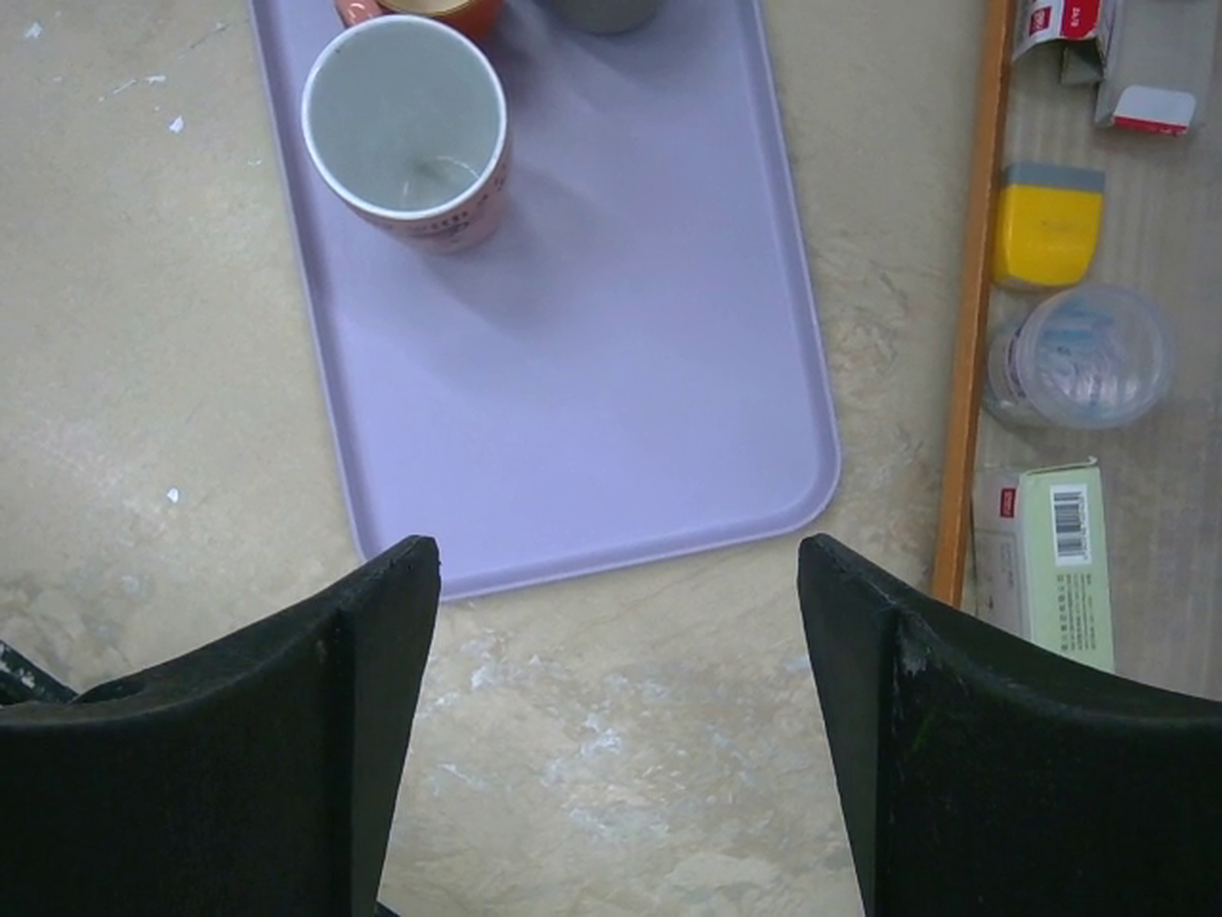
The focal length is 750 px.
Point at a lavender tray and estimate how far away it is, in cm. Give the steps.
Position in the image: (587, 392)
Edges: (312, 307), (796, 215)
Apparent size = √((796 - 312)² + (307 - 215)²) = 493 px
True size ≈ 22.2 cm
Depth = focal length · true size / apparent size = 750 · 22.2 / 493 = 33.8 cm
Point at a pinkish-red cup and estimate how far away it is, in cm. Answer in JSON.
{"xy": [405, 113], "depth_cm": 29.9}
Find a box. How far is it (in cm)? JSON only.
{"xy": [1041, 535], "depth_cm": 30.2}
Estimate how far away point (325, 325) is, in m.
0.333
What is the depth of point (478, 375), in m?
0.340
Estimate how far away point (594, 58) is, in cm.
34.0
